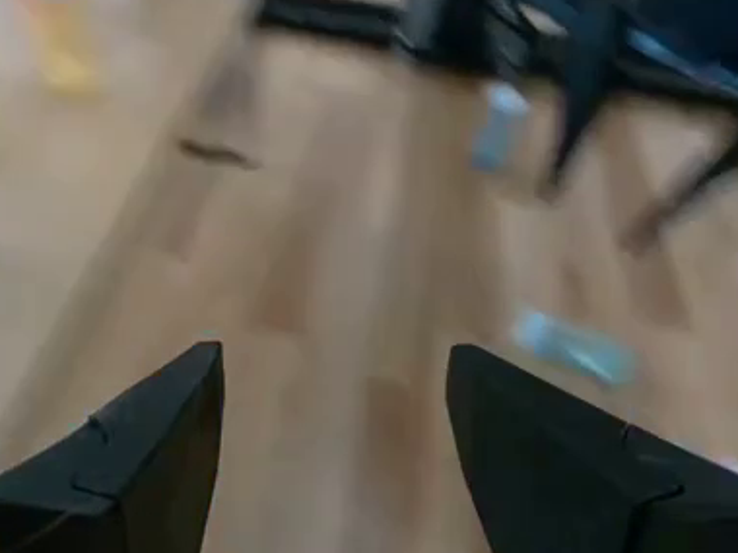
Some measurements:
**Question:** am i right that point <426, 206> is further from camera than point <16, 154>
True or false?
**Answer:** True.

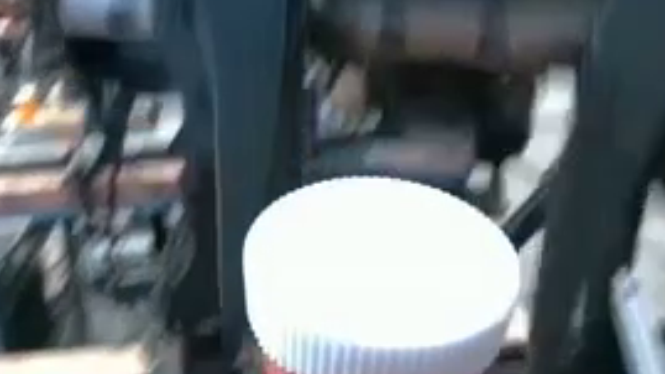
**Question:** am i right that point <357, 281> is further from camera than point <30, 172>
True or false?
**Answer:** False.

